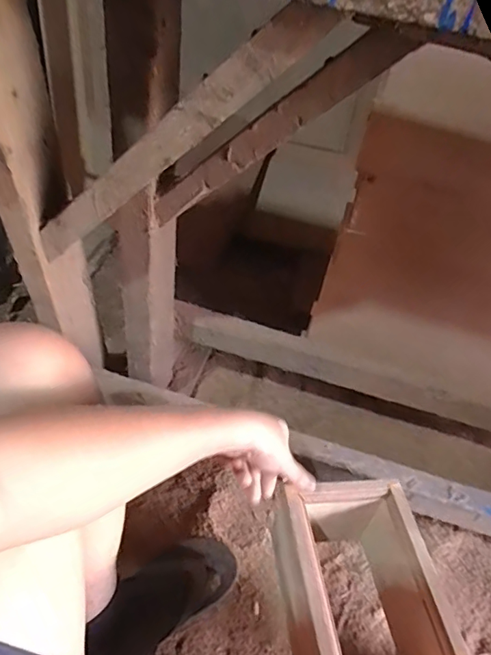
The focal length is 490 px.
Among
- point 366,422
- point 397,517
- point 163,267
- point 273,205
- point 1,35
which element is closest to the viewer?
point 1,35

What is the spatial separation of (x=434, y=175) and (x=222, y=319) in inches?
15.29

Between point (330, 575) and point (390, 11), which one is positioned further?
point (330, 575)

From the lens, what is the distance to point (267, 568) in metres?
0.77

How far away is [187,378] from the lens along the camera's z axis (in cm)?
97.7

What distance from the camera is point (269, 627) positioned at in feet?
2.33

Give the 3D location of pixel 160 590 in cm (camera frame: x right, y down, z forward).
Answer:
(-11.7, 36.0, 65.2)

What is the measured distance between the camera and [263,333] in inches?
32.76

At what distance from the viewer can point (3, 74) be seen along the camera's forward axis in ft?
1.51

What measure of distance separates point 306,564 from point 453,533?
1.327ft

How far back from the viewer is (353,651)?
2.277 feet

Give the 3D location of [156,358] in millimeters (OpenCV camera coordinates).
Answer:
(-151, 54, 826)

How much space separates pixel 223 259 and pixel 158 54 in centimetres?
62.8

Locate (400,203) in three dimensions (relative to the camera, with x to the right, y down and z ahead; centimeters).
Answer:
(22.9, -18.2, 73.0)

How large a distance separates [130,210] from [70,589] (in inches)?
17.13

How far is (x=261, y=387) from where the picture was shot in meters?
1.00

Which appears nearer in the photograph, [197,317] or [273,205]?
[197,317]

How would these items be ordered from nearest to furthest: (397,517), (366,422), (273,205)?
(397,517) < (366,422) < (273,205)

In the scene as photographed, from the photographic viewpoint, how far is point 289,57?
14.59 inches

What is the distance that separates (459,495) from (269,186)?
0.69 metres

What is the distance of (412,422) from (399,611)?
0.43m

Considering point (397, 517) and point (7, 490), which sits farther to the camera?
point (397, 517)

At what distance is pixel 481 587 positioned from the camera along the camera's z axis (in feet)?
2.49
